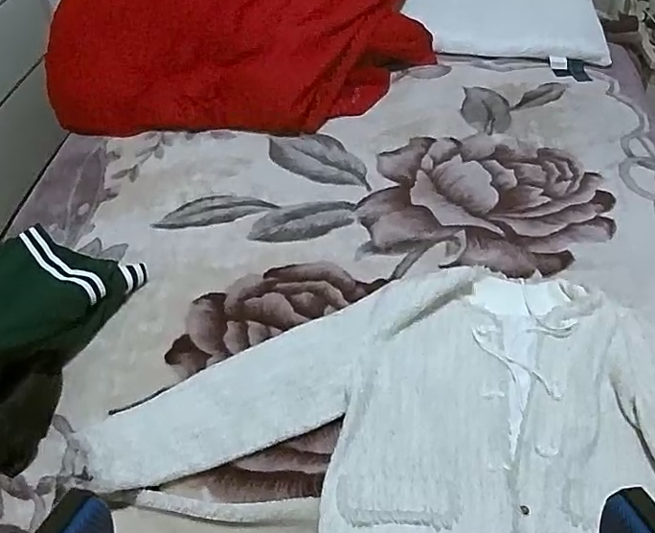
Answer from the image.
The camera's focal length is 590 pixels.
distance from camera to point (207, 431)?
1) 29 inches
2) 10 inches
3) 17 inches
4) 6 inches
1) 29 inches
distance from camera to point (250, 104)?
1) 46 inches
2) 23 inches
1) 46 inches
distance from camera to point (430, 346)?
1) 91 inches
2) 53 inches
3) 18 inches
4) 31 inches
4) 31 inches
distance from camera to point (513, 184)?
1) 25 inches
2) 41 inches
2) 41 inches
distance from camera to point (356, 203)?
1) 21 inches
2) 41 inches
2) 41 inches
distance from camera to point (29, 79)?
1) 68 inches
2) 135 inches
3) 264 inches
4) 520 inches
1) 68 inches
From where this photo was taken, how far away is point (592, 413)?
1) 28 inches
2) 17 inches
1) 28 inches
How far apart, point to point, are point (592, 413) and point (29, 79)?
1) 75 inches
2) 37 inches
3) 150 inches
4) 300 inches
1) 75 inches
